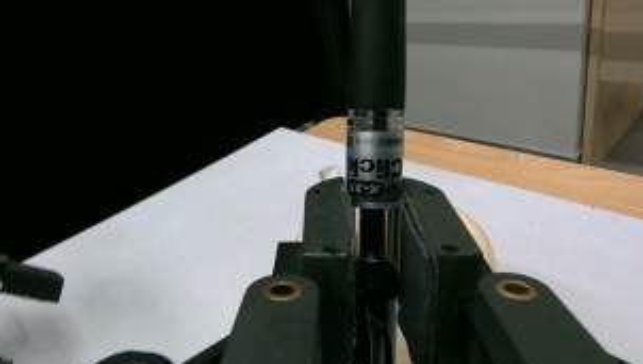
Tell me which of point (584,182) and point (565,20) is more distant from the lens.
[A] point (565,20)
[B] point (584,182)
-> [A]
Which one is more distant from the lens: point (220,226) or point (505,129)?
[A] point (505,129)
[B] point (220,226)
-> [A]
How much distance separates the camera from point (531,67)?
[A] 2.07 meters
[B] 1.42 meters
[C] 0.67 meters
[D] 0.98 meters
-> [B]
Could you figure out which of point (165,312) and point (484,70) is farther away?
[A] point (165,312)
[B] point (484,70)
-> [B]
